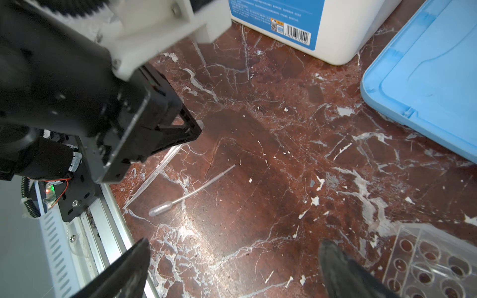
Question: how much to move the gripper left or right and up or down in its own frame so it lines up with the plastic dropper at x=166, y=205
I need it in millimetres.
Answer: left 96 / down 94

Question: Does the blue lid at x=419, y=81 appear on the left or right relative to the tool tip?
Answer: right

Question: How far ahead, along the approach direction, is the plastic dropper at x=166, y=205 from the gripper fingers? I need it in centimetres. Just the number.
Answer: 12.9

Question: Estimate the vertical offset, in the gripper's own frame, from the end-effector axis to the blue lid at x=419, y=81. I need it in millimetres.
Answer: up 65

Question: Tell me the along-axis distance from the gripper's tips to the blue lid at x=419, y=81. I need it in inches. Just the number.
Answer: 6.6

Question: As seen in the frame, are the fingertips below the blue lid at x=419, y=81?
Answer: yes

